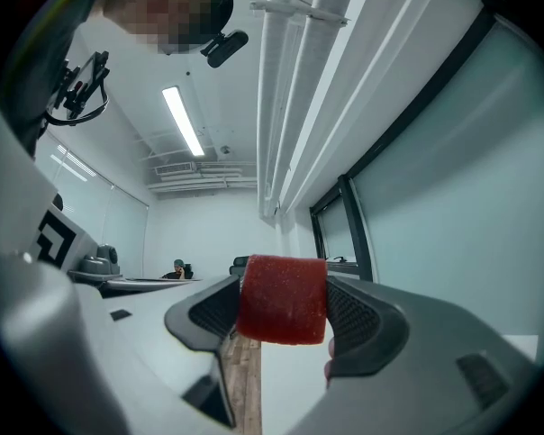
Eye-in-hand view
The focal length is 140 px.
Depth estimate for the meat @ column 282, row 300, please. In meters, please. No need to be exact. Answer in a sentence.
From the viewpoint of this photo, the meat @ column 282, row 300 is 0.09 meters away.
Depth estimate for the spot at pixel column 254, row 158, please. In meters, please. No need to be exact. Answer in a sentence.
From the viewpoint of this photo, the spot at pixel column 254, row 158 is 2.92 meters away.
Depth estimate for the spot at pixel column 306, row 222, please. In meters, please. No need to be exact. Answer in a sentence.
From the viewpoint of this photo, the spot at pixel column 306, row 222 is 2.05 meters away.
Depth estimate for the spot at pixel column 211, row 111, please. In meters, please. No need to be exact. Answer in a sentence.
From the viewpoint of this photo, the spot at pixel column 211, row 111 is 1.75 meters away.
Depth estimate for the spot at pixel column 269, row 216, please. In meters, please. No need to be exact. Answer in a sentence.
From the viewpoint of this photo, the spot at pixel column 269, row 216 is 3.04 meters away.
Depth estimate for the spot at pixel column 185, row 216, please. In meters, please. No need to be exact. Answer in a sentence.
From the viewpoint of this photo, the spot at pixel column 185, row 216 is 2.91 meters away.
